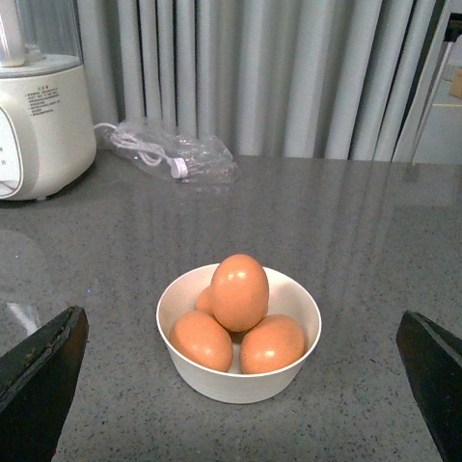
Up/down to aim the fingers at the bowl located at (233, 387) (camera frame):
down
